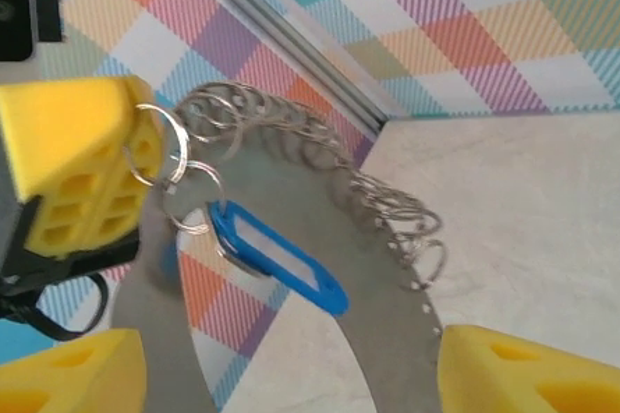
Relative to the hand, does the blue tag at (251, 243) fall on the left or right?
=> Looks like left.
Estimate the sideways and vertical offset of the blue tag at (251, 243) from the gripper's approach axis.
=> It's 0.011m left and 0.034m down.
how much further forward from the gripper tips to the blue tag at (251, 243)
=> I'd say 0.079m.
